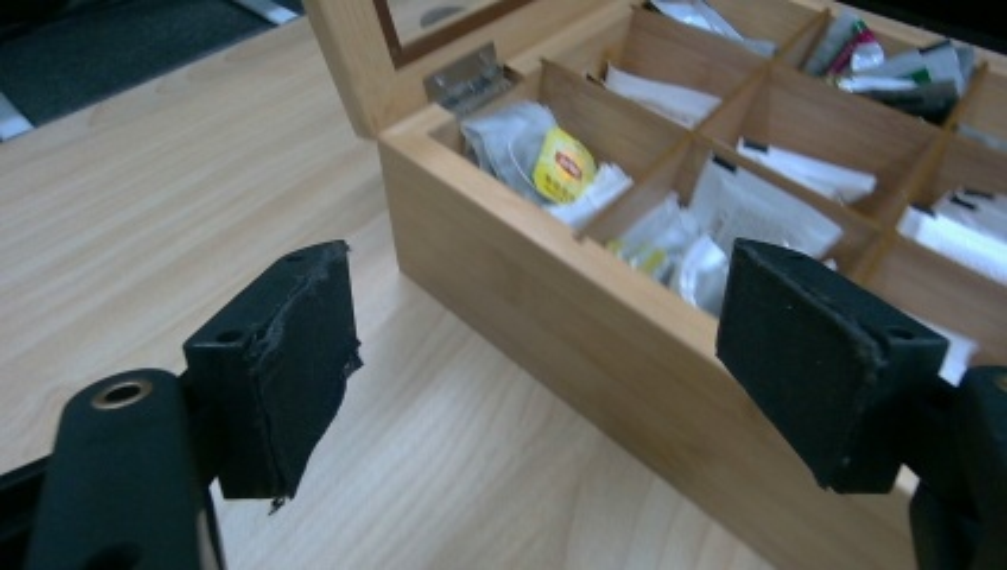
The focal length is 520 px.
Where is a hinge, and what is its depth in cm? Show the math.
Location: (466, 84)
Edges: (454, 61), (478, 105)
Size in the image = sqrt((478 - 454)**2 + (105 - 61)**2) = 50 px
Physical size ~ 1.9 cm
Depth = focal length * physical size / size in the image = 520 * 1.9 / 50 = 19.8 cm
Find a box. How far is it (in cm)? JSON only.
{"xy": [590, 324], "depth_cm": 15.8}
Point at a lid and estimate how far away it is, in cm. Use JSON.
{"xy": [383, 60], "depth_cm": 17.2}
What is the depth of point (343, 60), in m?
0.164
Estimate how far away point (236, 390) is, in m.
0.069
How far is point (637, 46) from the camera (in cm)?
25.0
